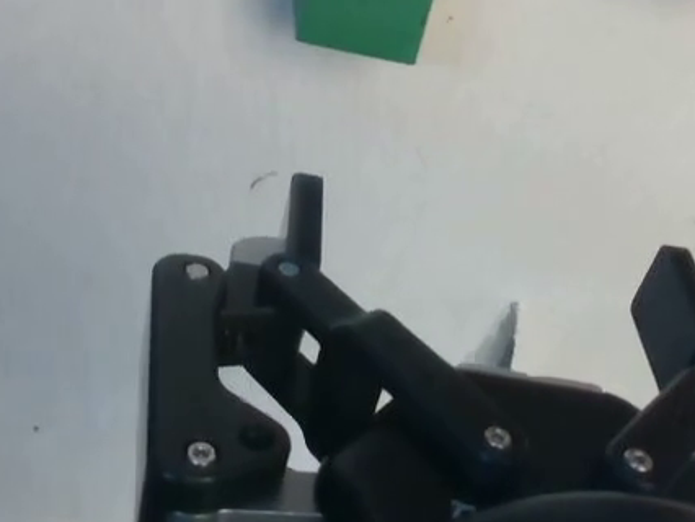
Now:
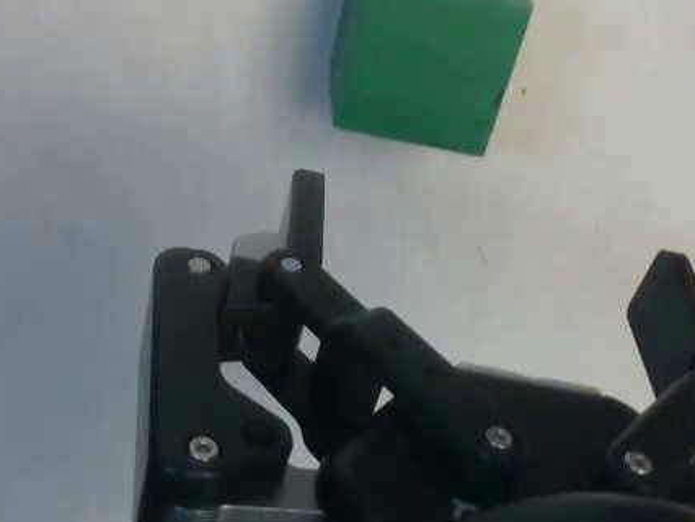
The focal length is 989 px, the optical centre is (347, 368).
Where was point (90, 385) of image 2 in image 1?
[98, 271]
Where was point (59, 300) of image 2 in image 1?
[72, 196]
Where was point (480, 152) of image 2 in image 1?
[412, 61]
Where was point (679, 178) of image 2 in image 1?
[577, 89]
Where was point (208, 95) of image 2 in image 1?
[195, 19]
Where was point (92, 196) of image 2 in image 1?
[100, 105]
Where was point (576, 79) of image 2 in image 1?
[491, 6]
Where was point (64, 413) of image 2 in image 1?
[76, 296]
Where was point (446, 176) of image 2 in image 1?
[389, 88]
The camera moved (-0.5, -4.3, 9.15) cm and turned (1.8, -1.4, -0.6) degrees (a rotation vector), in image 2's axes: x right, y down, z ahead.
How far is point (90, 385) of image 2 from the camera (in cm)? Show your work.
In image 1: (98, 271)
Lens distortion: small
Without the rotation = (98, 271) rotated by (-1.8, 1.4, 0.6) degrees = (125, 300)
Disparity in y = 300 - 385 = -85 px
Pixels from centre = 300 - 368 = -68 px
Depth = (focal length × move down - pixels from centre × move ahead) / disparity = (989 × (-4.3) - (-68) × 9.15) / (-85) = (-4252.7 - (-622.2)) / (-85) = -3630.5 / (-85) = 42.7 cm
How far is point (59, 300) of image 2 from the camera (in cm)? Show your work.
In image 1: (72, 196)
Lens distortion: small
Without the rotation = (72, 196) rotated by (-1.8, 1.4, 0.6) degrees = (101, 226)
Disparity in y = 226 - 300 = -74 px
Pixels from centre = 226 - 368 = -142 px
Depth = (focal length × move down - pixels from centre × move ahead) / disparity = (989 × (-4.3) - (-142) × 9.15) / (-74) = (-4252.7 - (-1299.3)) / (-74) = -2953.4 / (-74) = 39.9 cm
